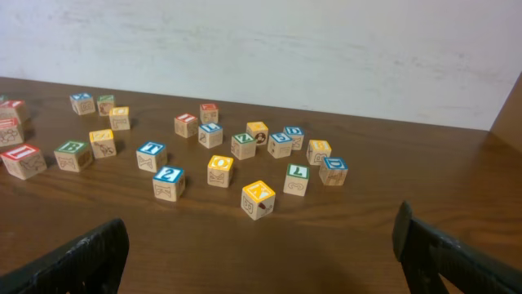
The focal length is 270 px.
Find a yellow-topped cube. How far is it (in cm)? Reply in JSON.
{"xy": [258, 195], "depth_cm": 31.0}
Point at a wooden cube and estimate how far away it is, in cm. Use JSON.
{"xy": [24, 162], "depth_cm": 32.8}
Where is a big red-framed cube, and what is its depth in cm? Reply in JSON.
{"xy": [185, 122], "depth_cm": 44.7}
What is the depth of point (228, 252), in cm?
27.8
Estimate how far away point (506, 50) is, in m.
0.541
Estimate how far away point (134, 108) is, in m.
0.539
